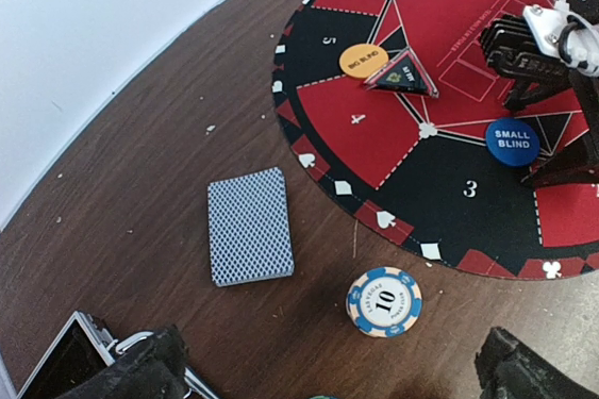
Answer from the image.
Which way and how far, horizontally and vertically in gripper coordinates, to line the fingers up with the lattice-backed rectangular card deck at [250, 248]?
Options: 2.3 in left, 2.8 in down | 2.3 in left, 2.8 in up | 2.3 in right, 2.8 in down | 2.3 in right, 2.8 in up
2.3 in left, 2.8 in down
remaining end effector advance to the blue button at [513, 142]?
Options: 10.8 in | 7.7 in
7.7 in
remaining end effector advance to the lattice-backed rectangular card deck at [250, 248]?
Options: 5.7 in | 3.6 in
5.7 in
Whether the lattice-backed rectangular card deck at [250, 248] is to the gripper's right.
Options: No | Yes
No
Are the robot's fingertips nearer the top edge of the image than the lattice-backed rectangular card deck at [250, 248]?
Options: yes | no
no
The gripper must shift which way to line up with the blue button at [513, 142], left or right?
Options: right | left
right
